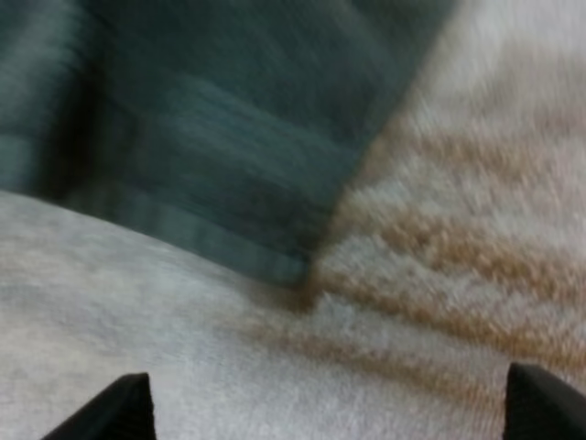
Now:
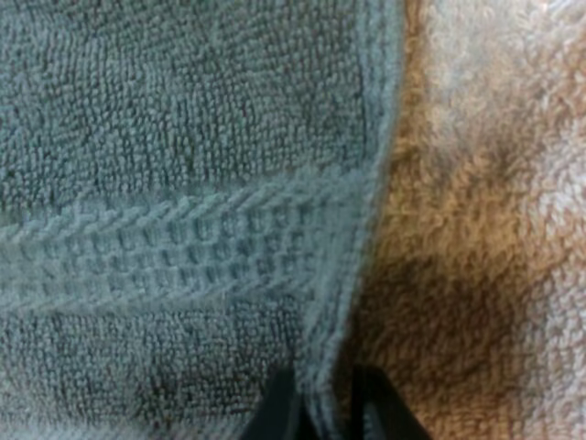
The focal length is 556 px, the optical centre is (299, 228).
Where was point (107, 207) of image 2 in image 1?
[383, 240]
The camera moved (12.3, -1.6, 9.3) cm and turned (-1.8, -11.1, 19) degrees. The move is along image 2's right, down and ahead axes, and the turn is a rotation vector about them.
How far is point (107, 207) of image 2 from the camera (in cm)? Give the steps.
Same point in image 1: (383, 240)
Lens distortion: small
With the camera's turn undone = (383, 240) rotated by (1.8, 11.1, -19) degrees = (492, 175)
Disparity in x = 492 - 107 = 385 px
Pixels from centre = 492 - 299 = 193 px
Depth = (focal length * move right - pixels from centre * move ahead) / disparity = (556 * 12.3 - 193 * 9.3) / 385 = (6838.8 - 1794.9) / 385 = 5043.9 / 385 = 13.1 cm
